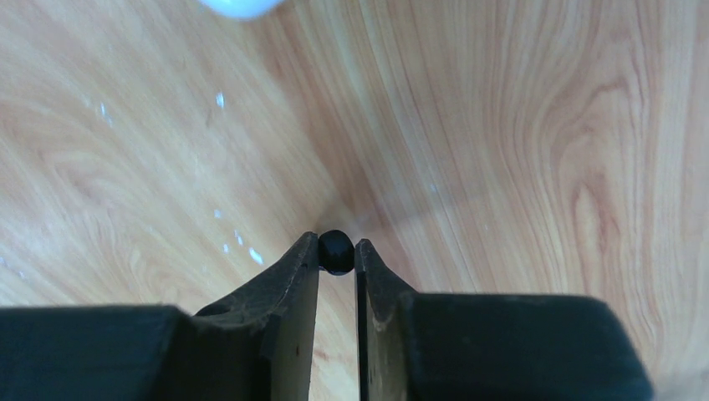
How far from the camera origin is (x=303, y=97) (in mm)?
127

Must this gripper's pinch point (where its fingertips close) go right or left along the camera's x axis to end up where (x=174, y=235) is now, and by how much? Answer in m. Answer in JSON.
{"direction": "left", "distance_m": 0.069}

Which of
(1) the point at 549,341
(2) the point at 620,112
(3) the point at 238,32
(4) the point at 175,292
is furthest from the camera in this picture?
(4) the point at 175,292

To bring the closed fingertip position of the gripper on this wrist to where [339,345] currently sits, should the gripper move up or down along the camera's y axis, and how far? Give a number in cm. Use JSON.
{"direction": "down", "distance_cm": 6.4}

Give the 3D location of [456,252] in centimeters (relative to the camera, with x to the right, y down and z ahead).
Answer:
(5.0, 2.6, 17.2)

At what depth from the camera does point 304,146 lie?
0.14 meters

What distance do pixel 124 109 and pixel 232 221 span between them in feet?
0.19

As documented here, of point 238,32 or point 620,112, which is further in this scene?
point 620,112

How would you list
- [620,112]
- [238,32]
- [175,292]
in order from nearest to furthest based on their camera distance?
[238,32] → [620,112] → [175,292]

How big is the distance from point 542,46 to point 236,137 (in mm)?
114

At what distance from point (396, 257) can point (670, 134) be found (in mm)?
127

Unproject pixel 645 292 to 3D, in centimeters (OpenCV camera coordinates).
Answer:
(16.7, 5.4, 20.1)

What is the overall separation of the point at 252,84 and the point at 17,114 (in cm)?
8.0

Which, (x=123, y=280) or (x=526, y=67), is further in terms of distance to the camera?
(x=123, y=280)

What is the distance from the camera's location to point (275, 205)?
0.488ft

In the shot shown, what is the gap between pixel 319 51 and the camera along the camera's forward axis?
4.71 inches

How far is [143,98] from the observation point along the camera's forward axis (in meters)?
0.12

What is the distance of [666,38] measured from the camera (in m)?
0.13

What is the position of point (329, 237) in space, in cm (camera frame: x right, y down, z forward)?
(-0.9, 1.6, 14.7)

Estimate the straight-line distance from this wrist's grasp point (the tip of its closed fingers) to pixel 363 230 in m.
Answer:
0.02

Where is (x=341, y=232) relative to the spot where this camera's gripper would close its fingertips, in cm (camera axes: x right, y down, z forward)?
(0.2, -0.4, 0.2)

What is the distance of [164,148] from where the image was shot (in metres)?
0.13

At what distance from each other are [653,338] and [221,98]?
0.938 ft

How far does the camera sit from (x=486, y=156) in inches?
5.76

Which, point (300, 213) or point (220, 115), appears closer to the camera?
point (220, 115)

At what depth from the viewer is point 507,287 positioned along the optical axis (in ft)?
0.62

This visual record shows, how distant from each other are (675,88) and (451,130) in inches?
3.52
